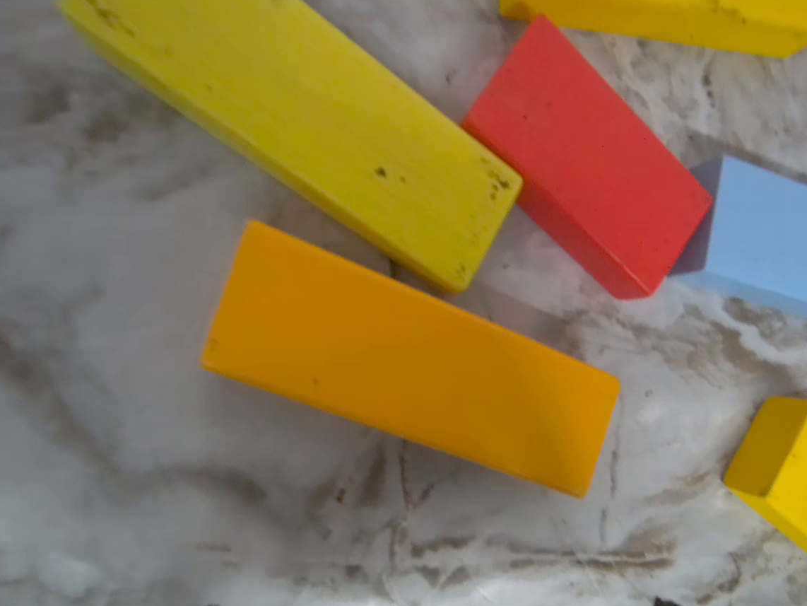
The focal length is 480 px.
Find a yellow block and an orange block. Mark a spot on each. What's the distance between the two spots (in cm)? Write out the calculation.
Yellow block: pixel (170, 2), depth ≈ 9.1 cm
Orange block: pixel (330, 335), depth ≈ 9.9 cm
Difference in the image plane ≈ 6.6 cm
Depth difference = 9.9 - 9.1 = 0.8 cm
Distance = √(difference in the image plane² + depth difference²) = √(6.6² + 0.8²) = 6.6 cm
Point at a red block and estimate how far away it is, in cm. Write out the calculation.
Location: (613, 196)
Edge pixels: (498, 72), (673, 263)
Size in the image = √((673 - 498)² + (263 - 72)²) = 259 px
True size ≈ 6.1 cm
Depth = focal length × true size / size in the image = 480 × 6.1 / 259 = 11.3 cm
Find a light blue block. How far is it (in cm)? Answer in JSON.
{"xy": [787, 247], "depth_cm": 13.0}
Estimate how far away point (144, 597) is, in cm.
10.7
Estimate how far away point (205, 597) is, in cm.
11.0
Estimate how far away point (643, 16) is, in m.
0.122
